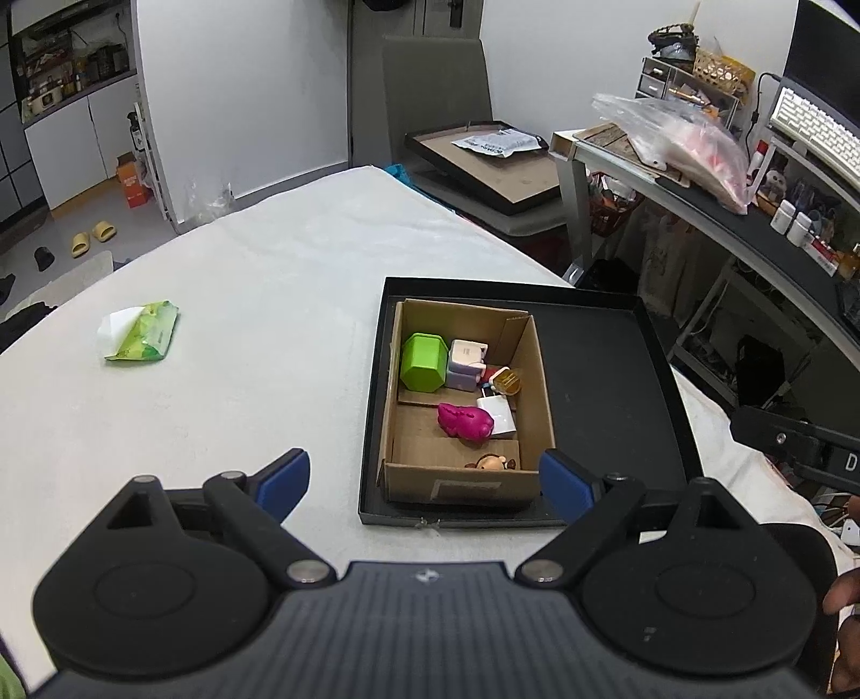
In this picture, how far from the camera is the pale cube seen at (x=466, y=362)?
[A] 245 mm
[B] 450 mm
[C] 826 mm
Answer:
[B] 450 mm
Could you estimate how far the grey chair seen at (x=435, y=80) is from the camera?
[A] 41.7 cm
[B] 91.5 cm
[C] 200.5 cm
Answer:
[B] 91.5 cm
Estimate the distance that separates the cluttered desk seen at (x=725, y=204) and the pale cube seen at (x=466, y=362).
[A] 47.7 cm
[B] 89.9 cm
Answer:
[A] 47.7 cm
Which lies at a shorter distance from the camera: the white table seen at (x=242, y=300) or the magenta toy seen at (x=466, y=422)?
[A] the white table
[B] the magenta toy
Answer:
[B] the magenta toy
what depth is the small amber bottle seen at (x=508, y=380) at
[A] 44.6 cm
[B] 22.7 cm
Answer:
[A] 44.6 cm
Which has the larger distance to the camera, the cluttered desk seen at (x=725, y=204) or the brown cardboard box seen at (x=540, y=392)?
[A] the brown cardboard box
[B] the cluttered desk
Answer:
[B] the cluttered desk
